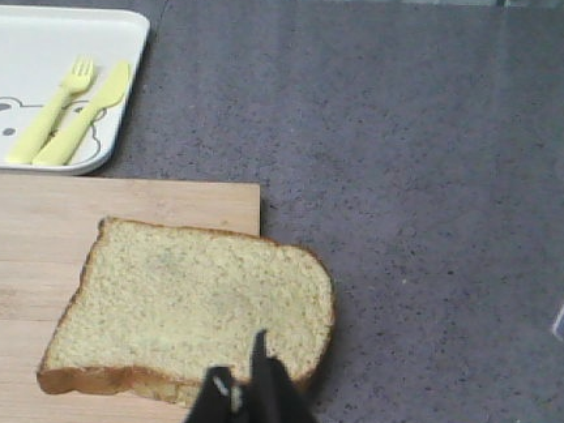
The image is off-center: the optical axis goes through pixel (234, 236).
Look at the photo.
(1) Using camera axes x right, y up, z backward, what displacement in millimetres would take the gripper's fingertips to the brown crust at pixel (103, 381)?
Solution: (-68, -40, -202)
